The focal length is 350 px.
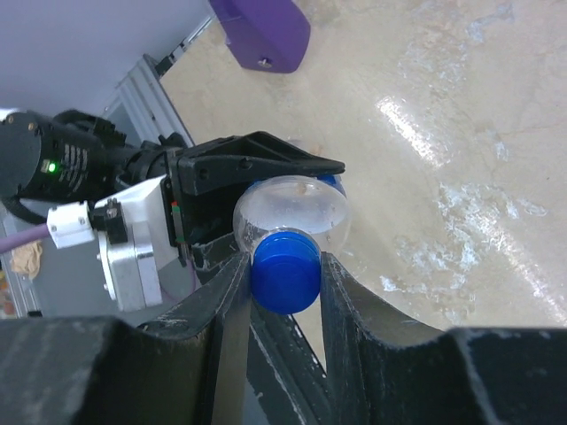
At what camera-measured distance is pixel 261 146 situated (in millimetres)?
270

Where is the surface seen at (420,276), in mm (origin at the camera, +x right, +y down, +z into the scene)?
(163, 74, 435)

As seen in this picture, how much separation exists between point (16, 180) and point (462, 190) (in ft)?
1.427

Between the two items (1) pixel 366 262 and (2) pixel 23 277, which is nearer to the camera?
(1) pixel 366 262

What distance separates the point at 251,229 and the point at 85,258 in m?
0.622

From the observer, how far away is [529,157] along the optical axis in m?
0.398

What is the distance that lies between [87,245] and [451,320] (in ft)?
2.204

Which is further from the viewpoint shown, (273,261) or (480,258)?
(480,258)

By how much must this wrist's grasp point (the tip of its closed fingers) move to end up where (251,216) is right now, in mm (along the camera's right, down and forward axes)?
(-24, -19, 74)

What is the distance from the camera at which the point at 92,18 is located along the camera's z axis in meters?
0.582

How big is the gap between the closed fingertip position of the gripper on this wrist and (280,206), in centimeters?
7.7

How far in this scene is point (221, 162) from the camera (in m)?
0.224

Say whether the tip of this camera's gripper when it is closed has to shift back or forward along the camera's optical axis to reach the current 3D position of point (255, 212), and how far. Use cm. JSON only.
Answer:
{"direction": "forward", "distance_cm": 7.4}

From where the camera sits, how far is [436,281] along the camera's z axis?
1.402 feet

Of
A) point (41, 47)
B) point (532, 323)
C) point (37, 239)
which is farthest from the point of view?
point (41, 47)

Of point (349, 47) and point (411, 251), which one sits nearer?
point (411, 251)

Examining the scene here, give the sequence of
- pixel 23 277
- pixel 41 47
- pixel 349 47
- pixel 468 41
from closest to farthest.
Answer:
1. pixel 468 41
2. pixel 349 47
3. pixel 41 47
4. pixel 23 277

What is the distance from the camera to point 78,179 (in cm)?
23.4

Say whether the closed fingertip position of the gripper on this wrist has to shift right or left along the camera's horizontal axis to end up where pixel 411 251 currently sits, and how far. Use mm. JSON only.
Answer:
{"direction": "right", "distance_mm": 155}

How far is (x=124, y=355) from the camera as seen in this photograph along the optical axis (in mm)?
32

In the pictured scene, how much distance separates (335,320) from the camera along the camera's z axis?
7.9cm

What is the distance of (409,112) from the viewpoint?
461 millimetres

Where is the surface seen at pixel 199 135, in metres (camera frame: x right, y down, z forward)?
(-0.160, -0.144, 0.612)

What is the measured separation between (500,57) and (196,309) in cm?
48.9

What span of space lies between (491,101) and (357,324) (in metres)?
0.447

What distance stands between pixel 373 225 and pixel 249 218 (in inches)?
11.04

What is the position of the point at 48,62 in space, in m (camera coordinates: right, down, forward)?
(-0.423, -0.272, 0.602)
